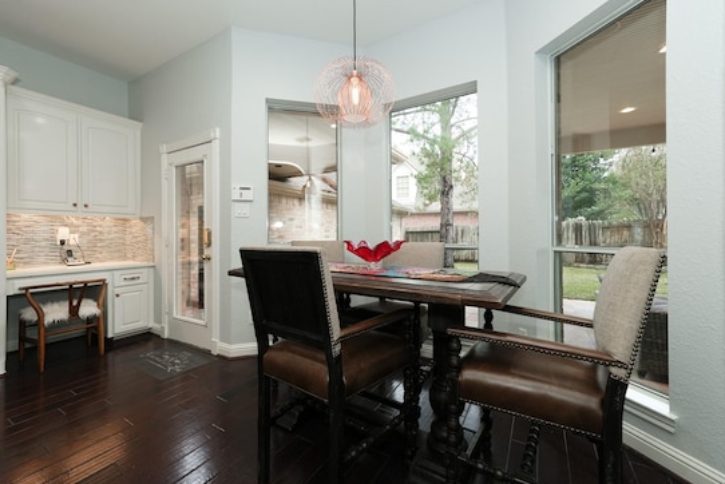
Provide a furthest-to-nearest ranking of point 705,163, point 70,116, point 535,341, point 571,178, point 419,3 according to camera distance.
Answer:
point 70,116, point 419,3, point 571,178, point 705,163, point 535,341

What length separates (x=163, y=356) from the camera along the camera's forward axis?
9.72 feet

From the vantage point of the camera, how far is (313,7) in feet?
8.99

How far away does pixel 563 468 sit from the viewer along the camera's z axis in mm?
1535

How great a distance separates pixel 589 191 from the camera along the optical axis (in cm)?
214

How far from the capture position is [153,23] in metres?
2.89

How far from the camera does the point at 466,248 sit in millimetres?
2952

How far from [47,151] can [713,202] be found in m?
5.02

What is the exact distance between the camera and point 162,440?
5.67 feet

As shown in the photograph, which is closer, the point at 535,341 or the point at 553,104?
the point at 535,341

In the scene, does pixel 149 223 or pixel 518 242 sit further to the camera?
pixel 149 223

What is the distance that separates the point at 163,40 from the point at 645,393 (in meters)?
4.86

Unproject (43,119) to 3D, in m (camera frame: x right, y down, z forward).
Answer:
(-3.15, -1.21, 3.02)

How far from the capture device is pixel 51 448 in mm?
1655

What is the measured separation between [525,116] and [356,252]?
5.63 ft

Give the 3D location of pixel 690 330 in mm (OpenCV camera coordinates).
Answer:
(1515, 408, 1448)

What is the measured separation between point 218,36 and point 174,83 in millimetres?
827

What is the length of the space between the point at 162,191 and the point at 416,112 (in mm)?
2968

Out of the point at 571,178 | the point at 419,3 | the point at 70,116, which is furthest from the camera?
the point at 70,116

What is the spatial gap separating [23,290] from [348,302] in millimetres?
2848

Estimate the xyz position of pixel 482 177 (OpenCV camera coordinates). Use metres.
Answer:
(1.05, -0.57, 2.71)

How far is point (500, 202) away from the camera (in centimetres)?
263
